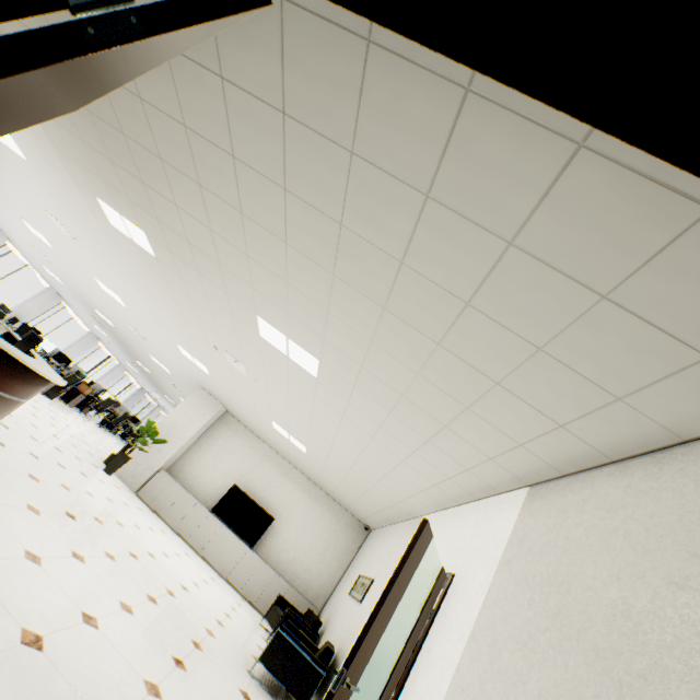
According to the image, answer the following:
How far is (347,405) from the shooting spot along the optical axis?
4.52 m

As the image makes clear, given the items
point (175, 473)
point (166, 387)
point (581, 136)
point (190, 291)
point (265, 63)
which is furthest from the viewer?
point (166, 387)

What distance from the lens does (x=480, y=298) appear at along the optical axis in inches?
82.8

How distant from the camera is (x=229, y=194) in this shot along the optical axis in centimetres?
294

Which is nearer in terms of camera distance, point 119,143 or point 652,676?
point 652,676

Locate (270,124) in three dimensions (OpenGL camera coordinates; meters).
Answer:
(-0.49, 1.40, -2.17)

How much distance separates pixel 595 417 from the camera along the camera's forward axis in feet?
7.19

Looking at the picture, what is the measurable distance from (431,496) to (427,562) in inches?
34.2

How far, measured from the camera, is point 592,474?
2.49 metres

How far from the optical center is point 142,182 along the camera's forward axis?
374 centimetres

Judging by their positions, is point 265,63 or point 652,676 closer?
point 652,676

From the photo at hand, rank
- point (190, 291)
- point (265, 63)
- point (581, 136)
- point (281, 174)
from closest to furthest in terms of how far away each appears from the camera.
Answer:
point (581, 136)
point (265, 63)
point (281, 174)
point (190, 291)

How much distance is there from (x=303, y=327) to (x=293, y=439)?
458 centimetres

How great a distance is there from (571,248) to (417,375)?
66.2 inches

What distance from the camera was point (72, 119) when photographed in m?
3.74

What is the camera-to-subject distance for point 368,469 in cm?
590

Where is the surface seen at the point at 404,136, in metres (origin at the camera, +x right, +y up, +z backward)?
(0.27, 1.05, -1.72)

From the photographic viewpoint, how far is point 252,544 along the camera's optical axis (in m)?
8.76

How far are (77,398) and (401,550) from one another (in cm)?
1398

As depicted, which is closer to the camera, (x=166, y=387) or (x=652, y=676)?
(x=652, y=676)

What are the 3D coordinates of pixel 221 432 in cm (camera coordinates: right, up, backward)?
(-377, -242, -1026)

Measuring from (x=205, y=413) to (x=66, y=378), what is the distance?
252 inches

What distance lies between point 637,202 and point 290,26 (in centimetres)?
175
